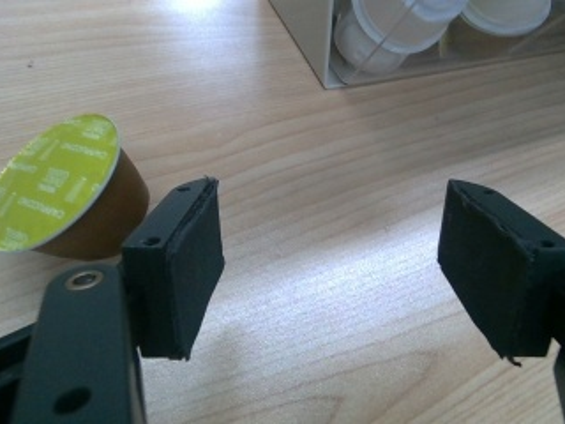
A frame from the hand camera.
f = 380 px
Report the depth value at the spot at (142, 143). -> About 18.5 centimeters
I want the one farther from the camera, the spot at (553, 154) or the spot at (507, 212). -> The spot at (553, 154)
With the green lid at pixel (57, 189) as zero, what's the depth of the spot at (399, 78)? -> About 9.8 centimeters
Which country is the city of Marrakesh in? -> Marrakesh is in Morocco.
Between the spot at (274, 234) and the spot at (271, 401), which is further from where the shot was taken? -> The spot at (274, 234)
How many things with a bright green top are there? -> There is one thing with a bright green top.
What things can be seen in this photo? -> green-topped capsule, box of white cups, gripper fingers, wooden table
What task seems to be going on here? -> handling or sorting capsules
